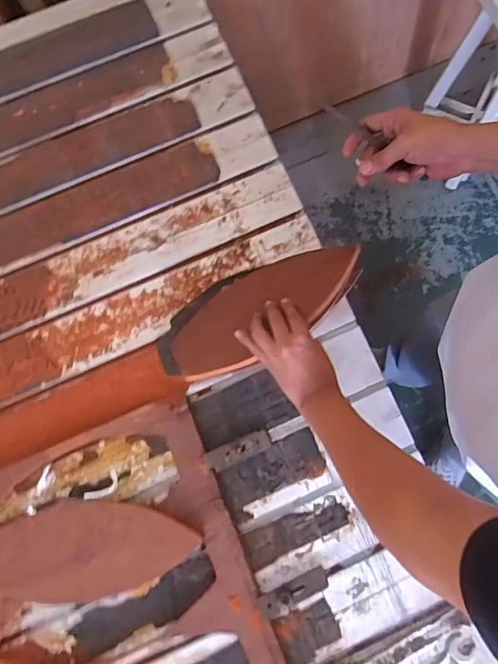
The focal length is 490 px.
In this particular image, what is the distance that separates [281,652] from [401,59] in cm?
161.4

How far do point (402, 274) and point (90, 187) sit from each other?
995mm

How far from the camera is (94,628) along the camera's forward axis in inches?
28.74

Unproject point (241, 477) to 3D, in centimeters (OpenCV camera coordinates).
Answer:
(-0.8, 20.9, 73.2)

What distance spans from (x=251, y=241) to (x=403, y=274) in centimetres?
84.5

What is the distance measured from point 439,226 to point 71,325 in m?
1.170

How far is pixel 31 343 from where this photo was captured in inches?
31.43

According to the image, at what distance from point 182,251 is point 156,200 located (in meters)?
0.099

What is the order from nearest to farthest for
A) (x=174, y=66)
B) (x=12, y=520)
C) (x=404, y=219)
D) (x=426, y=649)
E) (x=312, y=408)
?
(x=312, y=408)
(x=426, y=649)
(x=12, y=520)
(x=174, y=66)
(x=404, y=219)

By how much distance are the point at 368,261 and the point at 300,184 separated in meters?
0.329

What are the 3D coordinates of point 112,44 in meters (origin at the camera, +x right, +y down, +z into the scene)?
(-0.239, -0.509, 0.849)

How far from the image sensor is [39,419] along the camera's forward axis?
77.6 cm

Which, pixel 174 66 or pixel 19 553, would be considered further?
pixel 174 66

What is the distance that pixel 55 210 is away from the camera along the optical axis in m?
0.818

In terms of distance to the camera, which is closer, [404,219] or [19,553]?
[19,553]

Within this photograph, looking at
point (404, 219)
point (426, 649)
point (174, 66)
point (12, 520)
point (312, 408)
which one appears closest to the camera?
point (312, 408)

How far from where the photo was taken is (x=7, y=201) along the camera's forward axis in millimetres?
828

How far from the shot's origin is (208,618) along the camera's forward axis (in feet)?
2.310

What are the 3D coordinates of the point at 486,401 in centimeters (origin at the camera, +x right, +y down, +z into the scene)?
(19.2, 5.5, 38.0)

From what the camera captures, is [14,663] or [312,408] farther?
[14,663]

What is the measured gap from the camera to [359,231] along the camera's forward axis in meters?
1.525

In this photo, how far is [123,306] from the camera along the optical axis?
791mm

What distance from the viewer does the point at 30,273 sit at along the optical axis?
819mm
